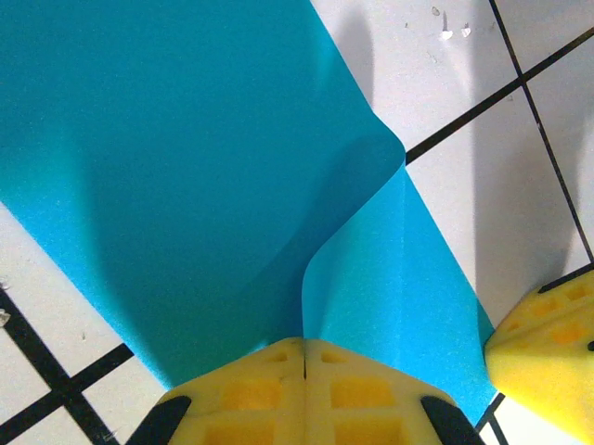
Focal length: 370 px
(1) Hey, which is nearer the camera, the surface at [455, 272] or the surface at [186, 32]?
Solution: In this photo, of the surface at [455, 272] and the surface at [186, 32], the one closer to the camera is the surface at [186, 32].
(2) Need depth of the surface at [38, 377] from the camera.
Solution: The surface at [38, 377] has a depth from the camera of 7.6 centimetres.
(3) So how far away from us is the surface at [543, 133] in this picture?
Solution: The distance between the lens and the surface at [543, 133] is 16.7 centimetres.
